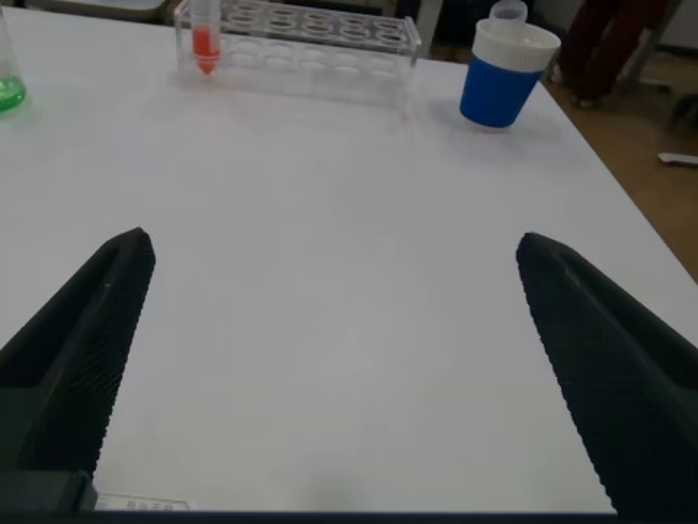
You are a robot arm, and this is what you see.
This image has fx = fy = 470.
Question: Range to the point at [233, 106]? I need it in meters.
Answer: 0.467 m.

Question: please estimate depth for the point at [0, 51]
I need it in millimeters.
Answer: 365 mm.

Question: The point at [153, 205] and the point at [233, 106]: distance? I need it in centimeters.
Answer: 17.2 cm.

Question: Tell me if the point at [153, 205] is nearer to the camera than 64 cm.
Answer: Yep.

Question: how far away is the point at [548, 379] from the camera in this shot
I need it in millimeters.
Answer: 293 mm.

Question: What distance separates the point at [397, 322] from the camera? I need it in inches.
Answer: 12.0 in.

